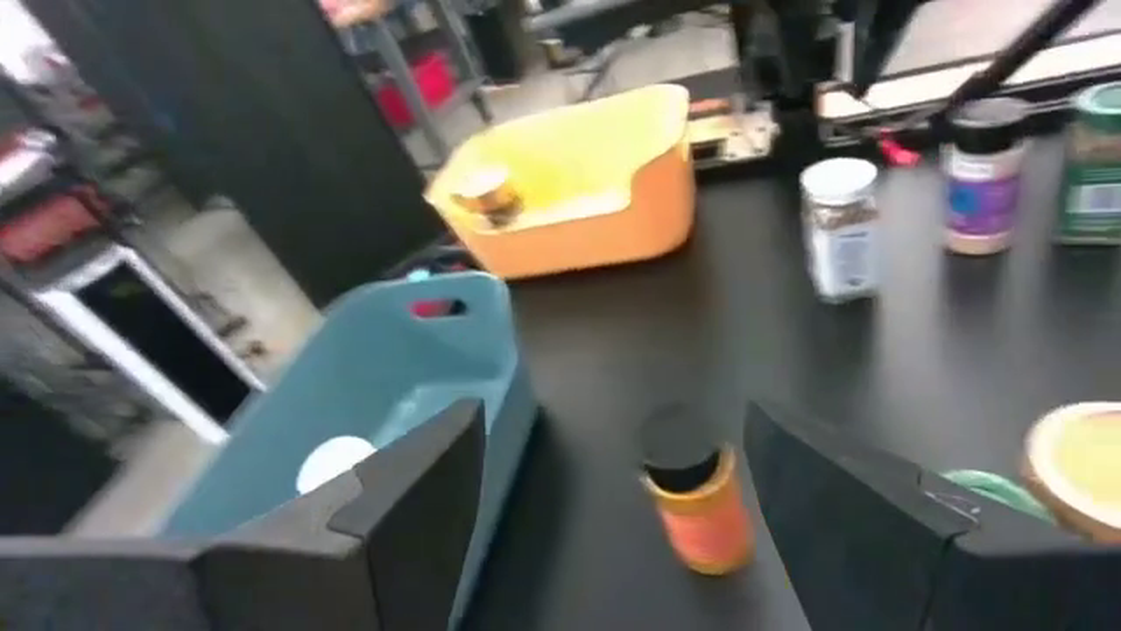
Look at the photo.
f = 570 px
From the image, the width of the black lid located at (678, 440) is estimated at 3.7 cm.
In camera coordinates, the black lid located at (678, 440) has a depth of 28.5 cm.
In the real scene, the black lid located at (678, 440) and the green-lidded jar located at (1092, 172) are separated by 36.2 cm, point to point.
